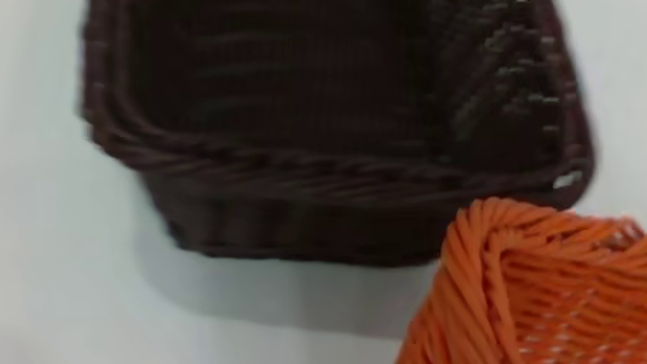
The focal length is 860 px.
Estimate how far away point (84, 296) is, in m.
0.355
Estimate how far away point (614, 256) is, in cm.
29.2
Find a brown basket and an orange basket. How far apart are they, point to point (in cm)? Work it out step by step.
Brown basket: pixel (328, 62), depth ≈ 46.3 cm
Orange basket: pixel (573, 336), depth ≈ 32.1 cm
Offset across the image ≈ 14.1 cm
Depth offset = 46.3 - 32.1 = 14.2 cm
Straight-line distance = √(offset across the image² + depth offset²) = √(14.1² + 14.2²) = 20.0 cm
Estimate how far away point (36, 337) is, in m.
0.340
